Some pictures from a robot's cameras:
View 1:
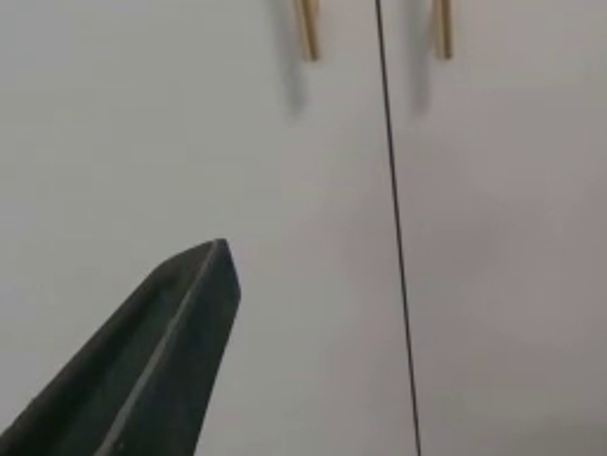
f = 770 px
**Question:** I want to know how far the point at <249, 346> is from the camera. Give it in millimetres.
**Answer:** Roughly 627mm.

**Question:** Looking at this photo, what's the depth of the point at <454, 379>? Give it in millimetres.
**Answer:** Roughly 618mm.

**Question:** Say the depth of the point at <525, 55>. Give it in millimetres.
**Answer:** Roughly 452mm.

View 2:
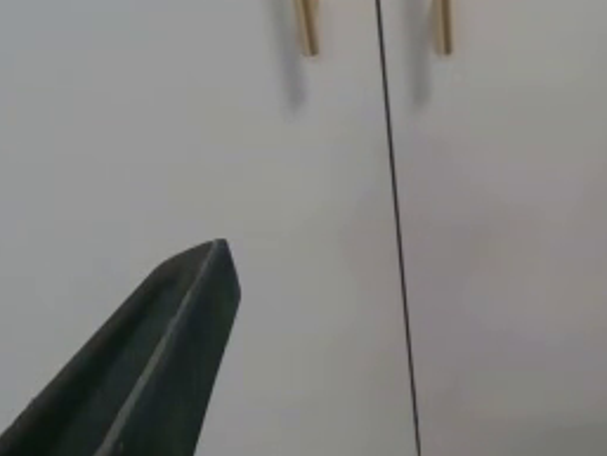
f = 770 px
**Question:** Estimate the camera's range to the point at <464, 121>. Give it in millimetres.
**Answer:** Roughly 484mm.

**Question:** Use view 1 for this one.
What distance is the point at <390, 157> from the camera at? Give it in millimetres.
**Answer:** Roughly 508mm.

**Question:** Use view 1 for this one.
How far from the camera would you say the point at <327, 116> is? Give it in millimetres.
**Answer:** Roughly 498mm.

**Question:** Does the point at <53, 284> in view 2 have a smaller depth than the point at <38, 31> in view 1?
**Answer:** No.

